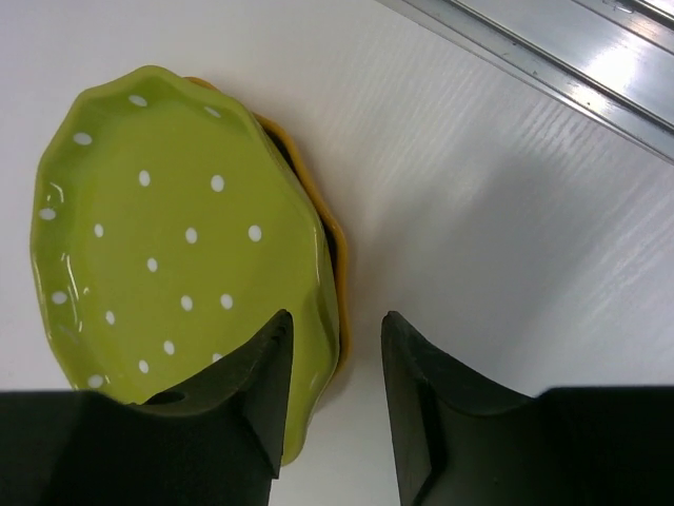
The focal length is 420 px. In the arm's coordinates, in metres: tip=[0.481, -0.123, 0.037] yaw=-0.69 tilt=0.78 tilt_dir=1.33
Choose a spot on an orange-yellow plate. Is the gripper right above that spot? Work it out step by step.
Orange-yellow plate: pixel (338, 277)
Where the gripper would land: (375, 293)
Error right in the picture ≈ -0.012 m
Error up in the picture ≈ 0.010 m
Picture right, in the arm's axes = (cos(yaw), sin(yaw)) = (cos(-0.69), sin(-0.69)) = (0.771, -0.637)
Picture up, in the arm's axes = (-sin(yaw), cos(yaw)) = (0.637, 0.771)
Move = error right * picture right + error up * picture up = -0.012 * (0.771, -0.637) + 0.010 * (0.637, 0.771) = (-0.003, 0.015) m
Target = tip + move = (0.481, -0.123) + (-0.003, 0.015) = (0.478, -0.108) m
Distance to move = sqrt((-0.003)^2 + 0.015^2) = 0.015 m
Lined up (within 0.02 m)? 0.015 < 0.02, so yes
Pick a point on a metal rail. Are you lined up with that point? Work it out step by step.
Metal rail: pixel (548, 63)
Where the gripper would land: (375, 293)
Error right in the picture ≈ 0.066 m
Error up in the picture ≈ 0.093 m
Picture right, in the arm's axes = (cos(yaw), sin(yaw)) = (cos(-0.69), sin(-0.69)) = (0.771, -0.637)
Picture up, in the arm's axes = (-sin(yaw), cos(yaw)) = (0.637, 0.771)
Move = error right * picture right + error up * picture up = 0.066 * (0.771, -0.637) + 0.093 * (0.637, 0.771) = (0.110, 0.030) m
Target = tip + move = (0.481, -0.123) + (0.110, 0.030) = (0.591, -0.093) m
Distance to move = sqrt(0.110^2 + 0.030^2) = 0.114 m
Lined up (within 0.02 m)? 0.114 >= 0.02, so no
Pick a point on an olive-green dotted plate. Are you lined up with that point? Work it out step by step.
Olive-green dotted plate: pixel (179, 242)
Where the gripper would land: (375, 293)
Error right in the picture ≈ -0.087 m
Error up in the picture ≈ 0.023 m
Picture right, in the arm's axes = (cos(yaw), sin(yaw)) = (cos(-0.69), sin(-0.69)) = (0.771, -0.637)
Picture up, in the arm's axes = (-sin(yaw), cos(yaw)) = (0.637, 0.771)
Move = error right * picture right + error up * picture up = -0.087 * (0.771, -0.637) + 0.023 * (0.637, 0.771) = (-0.052, 0.073) m
Target = tip + move = (0.481, -0.123) + (-0.052, 0.073) = (0.429, -0.050) m
Distance to move = sqrt((-0.052)^2 + 0.073^2) = 0.090 m
Lined up (within 0.02 m)? 0.090 >= 0.02, so no
